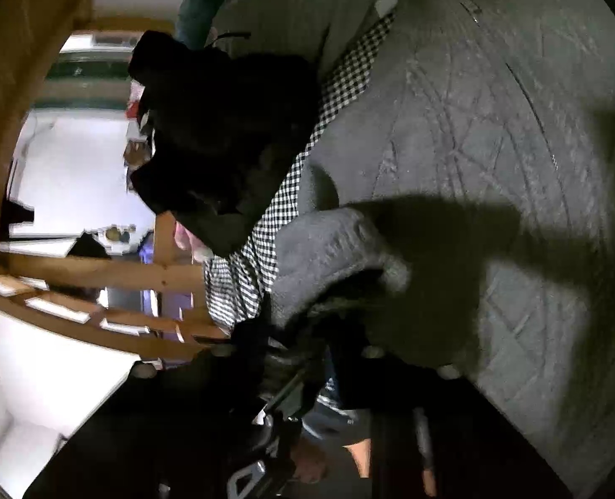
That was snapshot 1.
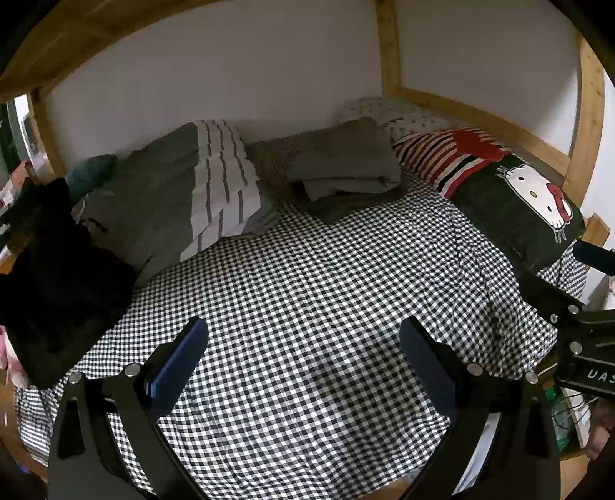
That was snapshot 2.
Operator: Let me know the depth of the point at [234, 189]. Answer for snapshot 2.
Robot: The depth is 55.6cm.
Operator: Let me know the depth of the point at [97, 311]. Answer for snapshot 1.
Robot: The camera is 53.6cm from the point at [97, 311].
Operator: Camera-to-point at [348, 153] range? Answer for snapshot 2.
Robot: Close to 49.9cm.
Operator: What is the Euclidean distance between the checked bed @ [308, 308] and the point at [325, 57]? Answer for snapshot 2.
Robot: Around 124.1cm, point to point.
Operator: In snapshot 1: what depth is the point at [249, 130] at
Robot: 35.8cm.
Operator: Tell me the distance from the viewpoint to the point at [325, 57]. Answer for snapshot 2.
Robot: Depth: 89.9cm.
